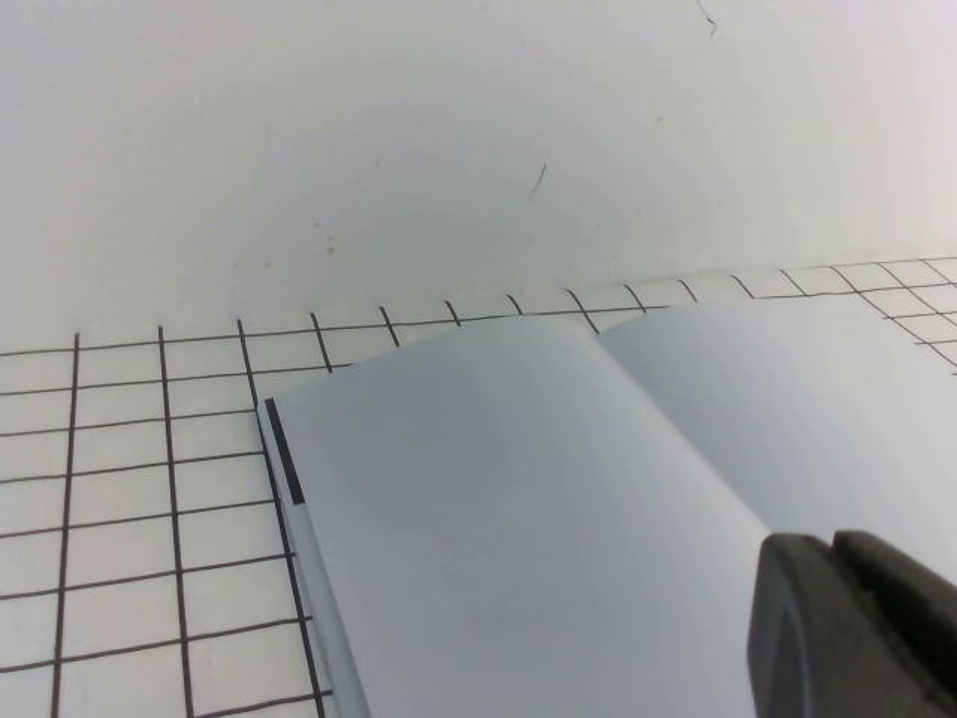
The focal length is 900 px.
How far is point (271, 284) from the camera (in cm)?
57.2
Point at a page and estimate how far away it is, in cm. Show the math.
Location: (536, 554)
Edge pixels: (310, 518), (754, 518)
Size in pixels = 754 - 310 = 444 px
Actual size: about 21.5 cm
Depth = focal length * actual size / size in pixels = 900 * 21.5 / 444 = 43.6 cm
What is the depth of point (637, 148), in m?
0.605
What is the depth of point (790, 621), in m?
0.097
